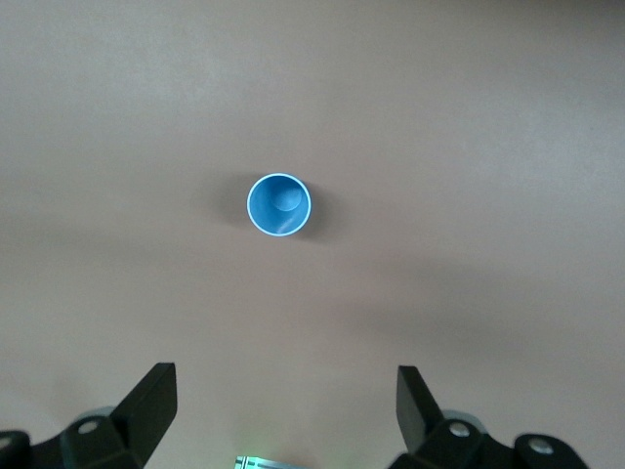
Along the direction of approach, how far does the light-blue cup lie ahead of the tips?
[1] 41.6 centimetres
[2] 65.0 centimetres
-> 1
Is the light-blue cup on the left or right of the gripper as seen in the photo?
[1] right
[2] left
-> 2
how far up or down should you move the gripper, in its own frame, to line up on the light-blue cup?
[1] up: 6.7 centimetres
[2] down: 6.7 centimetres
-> 1
